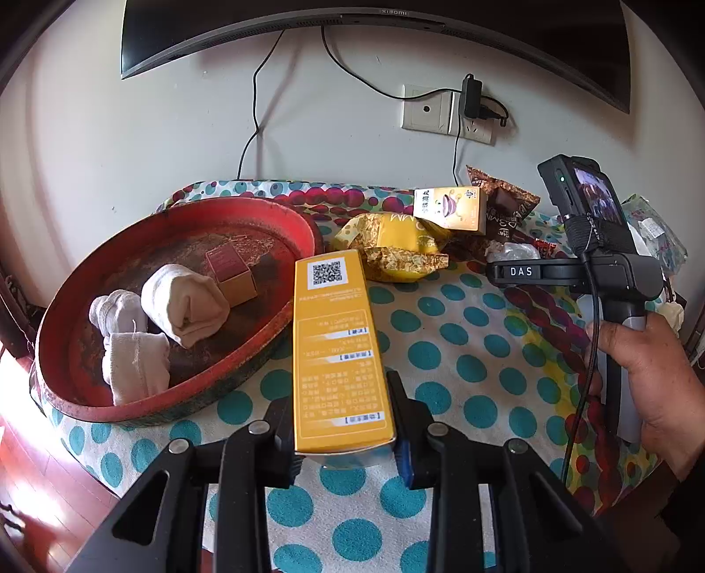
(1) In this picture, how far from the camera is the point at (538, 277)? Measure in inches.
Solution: Around 6.4 inches
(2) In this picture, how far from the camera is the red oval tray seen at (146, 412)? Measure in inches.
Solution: Around 4.2 inches
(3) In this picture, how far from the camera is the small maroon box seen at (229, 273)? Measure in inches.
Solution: Around 8.2 inches
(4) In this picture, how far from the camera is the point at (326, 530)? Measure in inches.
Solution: Around 4.0 inches
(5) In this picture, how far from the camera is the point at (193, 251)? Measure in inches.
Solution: Around 11.6 inches
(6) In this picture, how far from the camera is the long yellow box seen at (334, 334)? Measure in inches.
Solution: Around 3.7 inches
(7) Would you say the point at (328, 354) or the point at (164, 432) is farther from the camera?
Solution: The point at (164, 432)
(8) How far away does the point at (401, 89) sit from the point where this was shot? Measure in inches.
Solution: Around 13.7 inches
